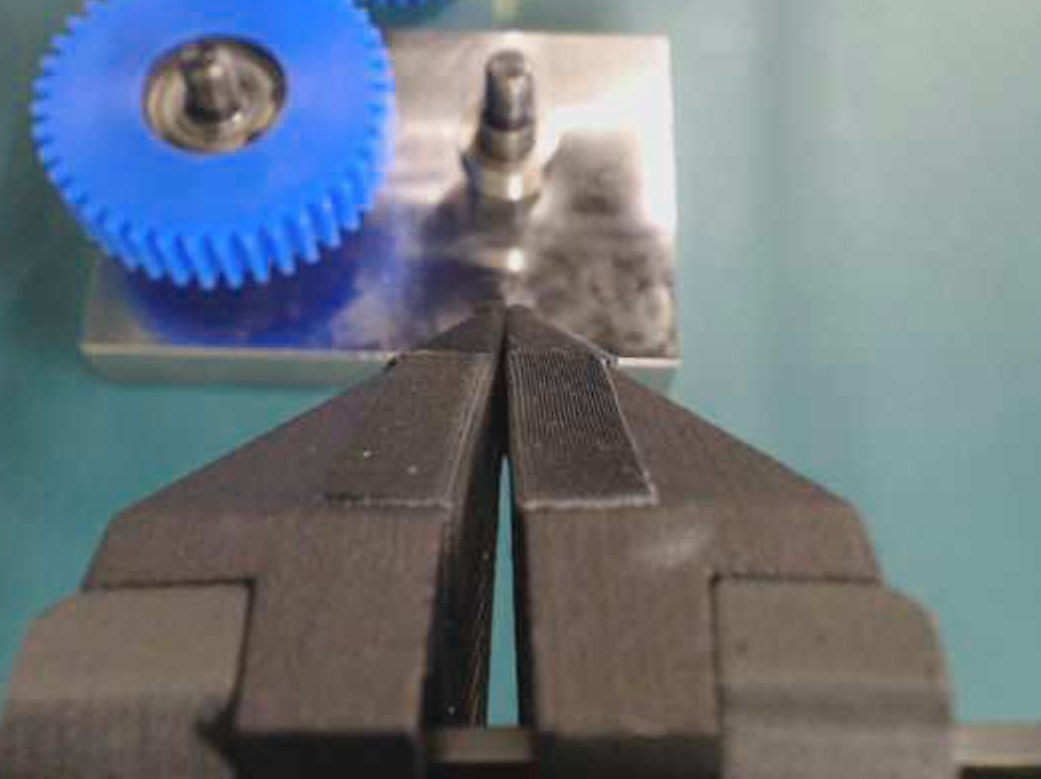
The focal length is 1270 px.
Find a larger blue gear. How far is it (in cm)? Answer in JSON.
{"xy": [216, 120], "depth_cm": 28.0}
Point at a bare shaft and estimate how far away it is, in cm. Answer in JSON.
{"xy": [506, 98], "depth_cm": 26.9}
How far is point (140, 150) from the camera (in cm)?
27.3
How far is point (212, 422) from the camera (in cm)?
32.4
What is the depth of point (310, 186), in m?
0.270
